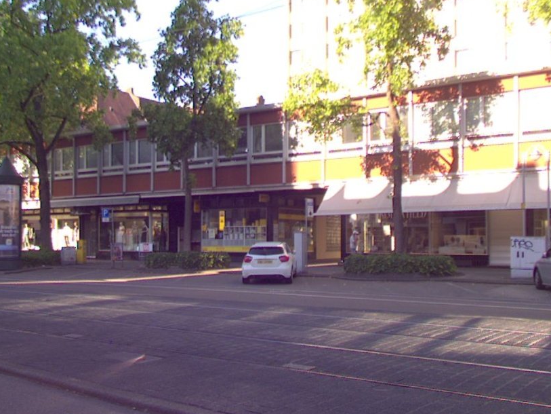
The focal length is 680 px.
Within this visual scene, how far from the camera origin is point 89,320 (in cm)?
1124

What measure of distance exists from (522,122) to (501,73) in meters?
2.08

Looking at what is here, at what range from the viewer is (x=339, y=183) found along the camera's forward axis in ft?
107

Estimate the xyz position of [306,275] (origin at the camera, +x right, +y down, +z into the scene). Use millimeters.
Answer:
(1235, 2676, 26969)

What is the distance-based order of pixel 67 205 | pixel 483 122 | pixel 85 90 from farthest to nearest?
1. pixel 67 205
2. pixel 85 90
3. pixel 483 122

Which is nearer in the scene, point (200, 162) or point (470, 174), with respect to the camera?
point (470, 174)

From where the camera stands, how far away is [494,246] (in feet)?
99.1

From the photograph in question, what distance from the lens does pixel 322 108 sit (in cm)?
2590

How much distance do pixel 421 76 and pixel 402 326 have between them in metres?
17.5

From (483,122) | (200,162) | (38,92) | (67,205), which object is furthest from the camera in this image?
(67,205)

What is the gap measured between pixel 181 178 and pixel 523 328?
23.5 meters

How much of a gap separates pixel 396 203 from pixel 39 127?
21182 mm

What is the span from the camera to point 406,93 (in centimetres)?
3050

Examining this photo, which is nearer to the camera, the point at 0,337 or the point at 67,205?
the point at 0,337

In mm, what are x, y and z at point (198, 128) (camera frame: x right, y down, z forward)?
(-3882, -3850, 34094)

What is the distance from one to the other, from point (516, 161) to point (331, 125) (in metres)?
7.47

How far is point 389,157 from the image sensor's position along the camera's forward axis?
102ft

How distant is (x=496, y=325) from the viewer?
10.9 metres

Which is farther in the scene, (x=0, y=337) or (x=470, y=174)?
(x=470, y=174)

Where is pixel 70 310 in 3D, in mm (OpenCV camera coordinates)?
(-3868, 1904, 12553)

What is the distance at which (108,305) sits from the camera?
45.8ft

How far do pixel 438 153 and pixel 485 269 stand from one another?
214 inches

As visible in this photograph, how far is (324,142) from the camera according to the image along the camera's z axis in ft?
96.8
